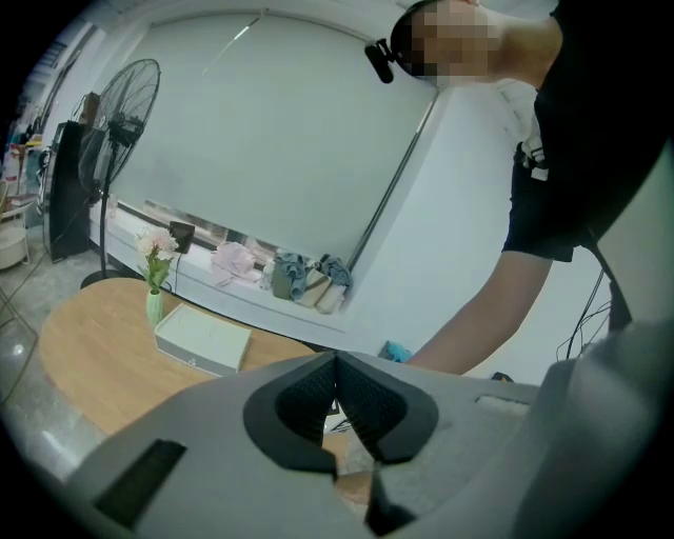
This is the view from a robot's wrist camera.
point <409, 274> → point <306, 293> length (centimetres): 73.3
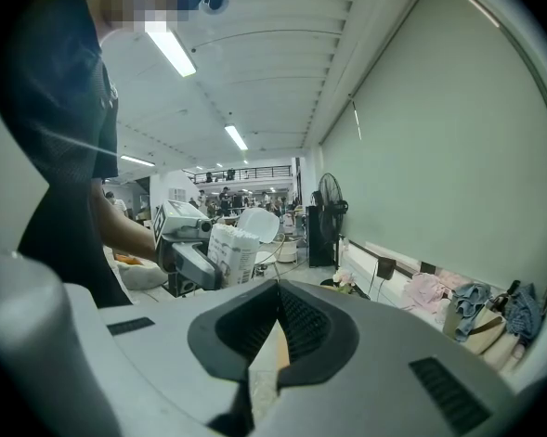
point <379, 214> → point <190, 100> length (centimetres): 326.7
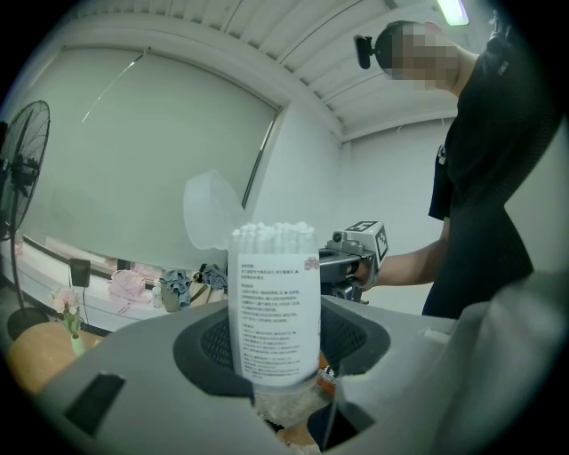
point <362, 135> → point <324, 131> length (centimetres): 57.0
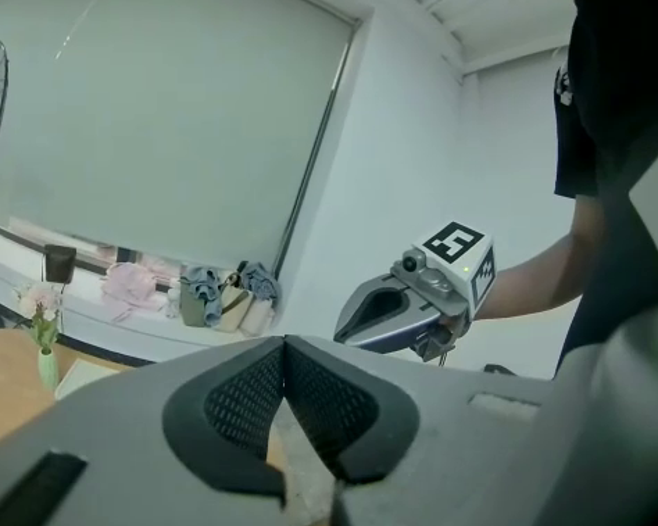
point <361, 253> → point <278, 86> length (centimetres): 114.7
